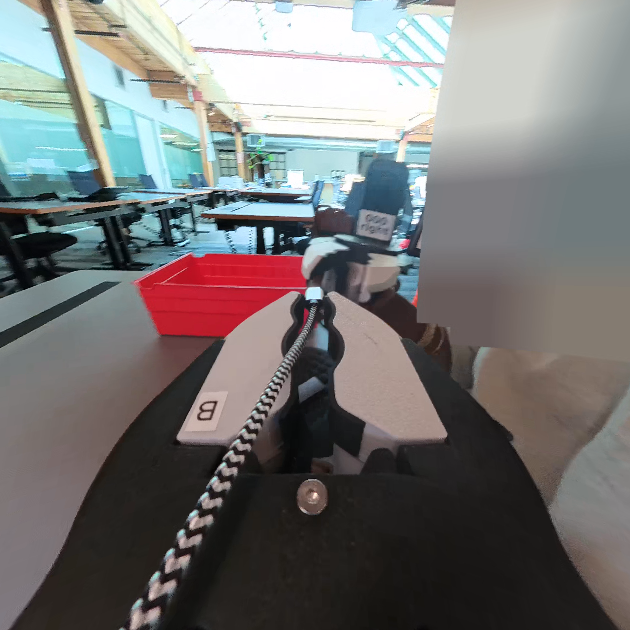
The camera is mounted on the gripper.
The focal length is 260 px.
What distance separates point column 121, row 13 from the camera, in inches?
approx. 156.0 inches
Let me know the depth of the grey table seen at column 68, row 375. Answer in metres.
approx. 0.369 metres
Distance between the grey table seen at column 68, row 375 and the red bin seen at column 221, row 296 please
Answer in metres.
approx. 0.231 metres
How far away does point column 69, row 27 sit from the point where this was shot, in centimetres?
approx. 315.9 centimetres
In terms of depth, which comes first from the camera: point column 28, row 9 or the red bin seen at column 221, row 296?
the red bin seen at column 221, row 296
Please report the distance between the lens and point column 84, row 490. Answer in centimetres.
approx. 23.4 centimetres
